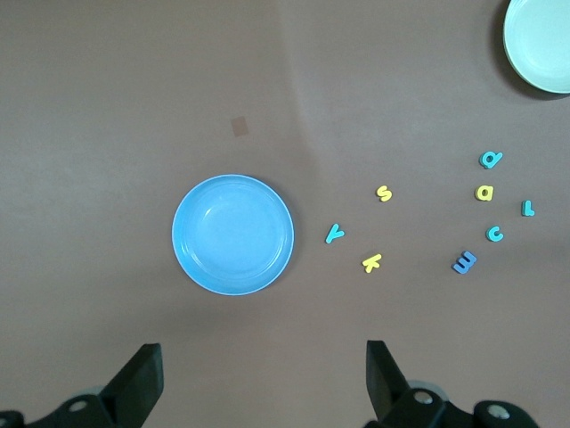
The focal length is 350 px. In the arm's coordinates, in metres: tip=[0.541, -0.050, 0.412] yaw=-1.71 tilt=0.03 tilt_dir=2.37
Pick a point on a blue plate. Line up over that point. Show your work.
Blue plate: pixel (232, 234)
Spot straight below the gripper: (286, 228)
Gap right in the image ≈ -0.089 m
Gap up in the image ≈ -0.011 m
Image right, in the arm's axes = (cos(yaw), sin(yaw)) = (cos(-1.71), sin(-1.71)) = (-0.139, -0.990)
Image up, in the arm's axes = (-sin(yaw), cos(yaw)) = (0.990, -0.139)
Move = gap right * image right + gap up * image up = -0.089 * (-0.139, -0.990) + (-0.011) * (0.990, -0.139) = (0.001, 0.090) m
New position = tip + move = (0.541, -0.050) + (0.001, 0.090) = (0.542, 0.040) m
Distance to move = sqrt(0.001^2 + 0.090^2) = 0.090 m
Lined up already (within 0.02 m)? 0.090 >= 0.02, so no
